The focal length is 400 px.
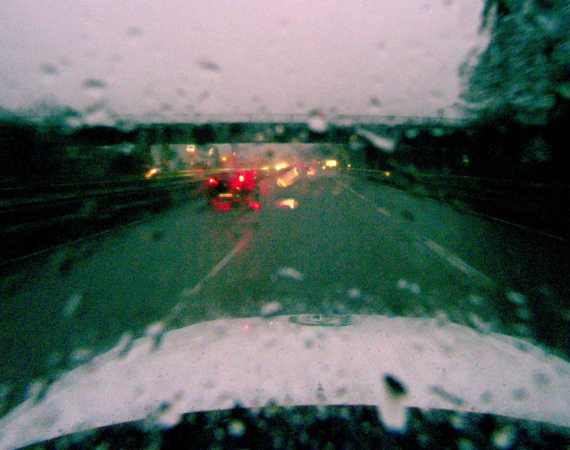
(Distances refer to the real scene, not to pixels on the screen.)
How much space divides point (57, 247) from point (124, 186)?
5583mm

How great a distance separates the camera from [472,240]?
311 inches

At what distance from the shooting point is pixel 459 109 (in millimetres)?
29050

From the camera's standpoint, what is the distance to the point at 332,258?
6614 millimetres

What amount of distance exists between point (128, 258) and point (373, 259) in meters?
4.07

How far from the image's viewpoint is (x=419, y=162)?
71126mm

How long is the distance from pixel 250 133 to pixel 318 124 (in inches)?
336

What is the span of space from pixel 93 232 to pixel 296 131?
133 feet

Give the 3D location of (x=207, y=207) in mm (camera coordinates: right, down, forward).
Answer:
(-2649, -616, 13975)

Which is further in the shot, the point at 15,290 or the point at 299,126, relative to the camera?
the point at 299,126

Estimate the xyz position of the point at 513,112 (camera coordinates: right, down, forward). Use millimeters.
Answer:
(12698, -6079, 20524)

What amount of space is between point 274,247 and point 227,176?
7000 millimetres

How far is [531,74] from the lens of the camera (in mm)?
20616

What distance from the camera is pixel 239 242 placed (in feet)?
25.9

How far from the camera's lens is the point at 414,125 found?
153 ft

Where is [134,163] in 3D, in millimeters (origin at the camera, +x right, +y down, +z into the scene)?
(-26604, -10937, 71822)

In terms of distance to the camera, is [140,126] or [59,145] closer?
[140,126]

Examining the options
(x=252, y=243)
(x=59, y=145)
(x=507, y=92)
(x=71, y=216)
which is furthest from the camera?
(x=59, y=145)

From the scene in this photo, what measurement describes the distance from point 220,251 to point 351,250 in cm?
232

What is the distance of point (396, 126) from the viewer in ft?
153

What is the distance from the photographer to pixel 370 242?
25.6 ft

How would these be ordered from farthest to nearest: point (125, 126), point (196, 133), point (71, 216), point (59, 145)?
point (59, 145) → point (196, 133) → point (125, 126) → point (71, 216)

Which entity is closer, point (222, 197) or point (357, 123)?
point (222, 197)
